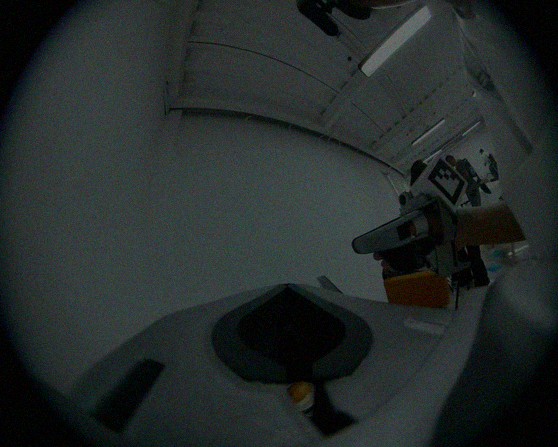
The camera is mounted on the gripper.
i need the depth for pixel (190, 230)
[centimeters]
About 62.0 centimeters.
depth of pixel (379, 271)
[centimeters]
About 120.3 centimeters.
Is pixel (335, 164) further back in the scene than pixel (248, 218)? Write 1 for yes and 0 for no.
1
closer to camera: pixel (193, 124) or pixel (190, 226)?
Pixel (190, 226).
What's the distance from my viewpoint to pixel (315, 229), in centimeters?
About 100.4 centimeters.
